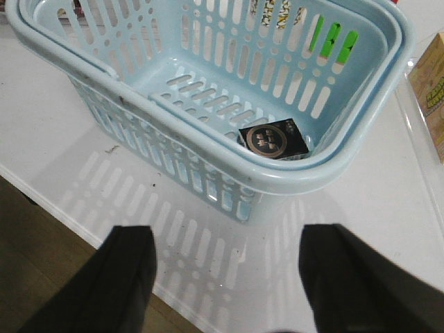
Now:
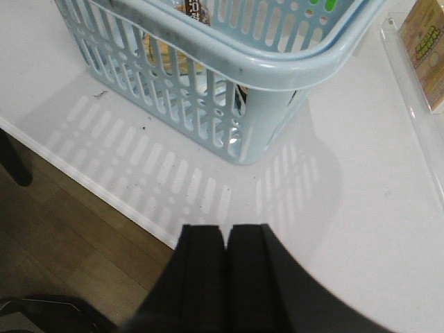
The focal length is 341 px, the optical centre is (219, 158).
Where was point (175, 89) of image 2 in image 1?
[184, 162]
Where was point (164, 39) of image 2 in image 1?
[173, 138]
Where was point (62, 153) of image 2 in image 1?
[74, 214]
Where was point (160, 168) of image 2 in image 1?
[170, 228]
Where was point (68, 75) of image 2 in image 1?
[79, 129]
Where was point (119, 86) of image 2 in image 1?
[129, 145]
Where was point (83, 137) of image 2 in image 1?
[94, 196]
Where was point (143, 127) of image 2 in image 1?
[153, 185]
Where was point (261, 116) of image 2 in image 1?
[269, 198]
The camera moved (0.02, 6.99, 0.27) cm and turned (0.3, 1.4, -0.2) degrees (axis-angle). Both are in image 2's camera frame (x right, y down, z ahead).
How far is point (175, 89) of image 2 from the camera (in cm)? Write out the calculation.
In image 1: (184, 162)
Lens distortion: small
Corrected for the turn = (184, 162) rotated by (-0.3, -1.4, 0.2) degrees = (176, 164)
Parallax in y = 164 - 89 = 75 px
Pixels from centre = 164 - 158 = 6 px
Depth = (focal length * move down - pixels from centre * move ahead) / parallax = (341 * 6.99 - 6 * 0.27) / 75 = (2383.59 - 1.62) / 75 = 2381.97 / 75 = 31.8 cm
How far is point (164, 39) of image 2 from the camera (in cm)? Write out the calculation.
In image 1: (173, 138)
Lens distortion: small
Corrected for the turn = (173, 138) rotated by (-0.3, -1.4, 0.2) degrees = (165, 140)
Parallax in y = 140 - 39 = 101 px
Pixels from centre = 140 - 158 = -18 px
Depth = (focal length * move down - pixels from centre * move ahead) / parallax = (341 * 6.99 - (-18) * 0.27) / 101 = (2383.59 - (-4.86)) / 101 = 2388.45 / 101 = 23.6 cm
